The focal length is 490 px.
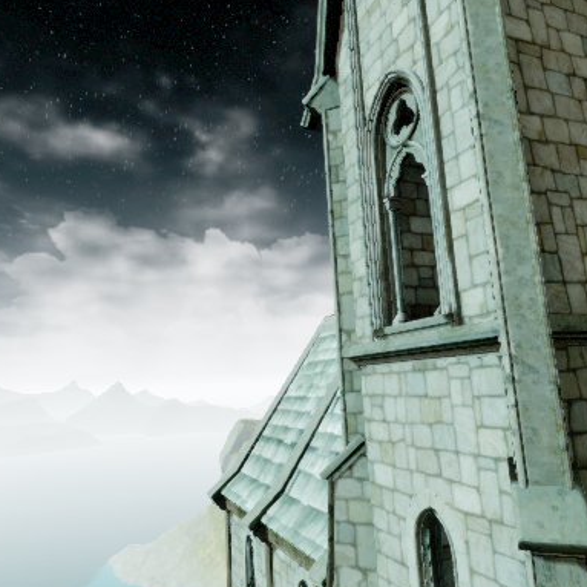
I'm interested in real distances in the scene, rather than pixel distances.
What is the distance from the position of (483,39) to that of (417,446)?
217 inches

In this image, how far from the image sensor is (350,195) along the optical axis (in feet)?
29.8

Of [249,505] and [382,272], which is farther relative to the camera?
[249,505]

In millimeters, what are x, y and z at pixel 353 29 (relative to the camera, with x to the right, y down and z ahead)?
(1135, -4961, 9108)

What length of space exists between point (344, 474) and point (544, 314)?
15.4ft

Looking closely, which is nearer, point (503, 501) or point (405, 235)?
point (503, 501)

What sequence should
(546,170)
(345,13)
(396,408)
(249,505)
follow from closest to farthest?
(546,170), (396,408), (345,13), (249,505)

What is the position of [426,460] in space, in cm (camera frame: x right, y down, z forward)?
(189, 234, 692)

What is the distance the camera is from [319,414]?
45.8 ft

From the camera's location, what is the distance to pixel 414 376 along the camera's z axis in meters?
7.22

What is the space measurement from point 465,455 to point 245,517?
8.42m

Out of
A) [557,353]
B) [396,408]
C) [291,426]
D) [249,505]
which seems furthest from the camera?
[291,426]

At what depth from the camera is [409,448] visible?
287 inches

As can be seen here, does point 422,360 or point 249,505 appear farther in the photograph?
point 249,505

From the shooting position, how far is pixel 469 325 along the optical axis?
19.4 ft

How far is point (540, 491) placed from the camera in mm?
4999

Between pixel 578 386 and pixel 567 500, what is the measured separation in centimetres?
124

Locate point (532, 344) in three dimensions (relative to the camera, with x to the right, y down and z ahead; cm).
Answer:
(258, 54, 526)

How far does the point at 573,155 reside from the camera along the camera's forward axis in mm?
6144

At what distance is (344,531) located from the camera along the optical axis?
8315mm

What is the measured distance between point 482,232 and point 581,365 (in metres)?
1.88

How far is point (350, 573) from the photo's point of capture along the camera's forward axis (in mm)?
8169

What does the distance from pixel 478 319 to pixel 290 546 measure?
7.81 metres
